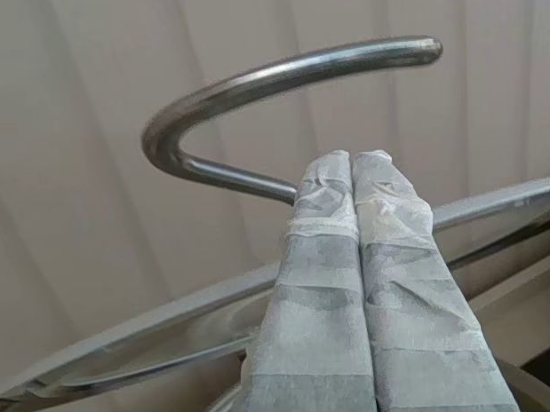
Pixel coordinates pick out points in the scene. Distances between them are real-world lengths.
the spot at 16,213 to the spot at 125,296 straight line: 10 centimetres
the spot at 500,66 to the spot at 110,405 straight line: 43 centimetres
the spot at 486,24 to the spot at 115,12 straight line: 29 centimetres
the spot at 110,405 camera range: 48 centimetres
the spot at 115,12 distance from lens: 34 centimetres
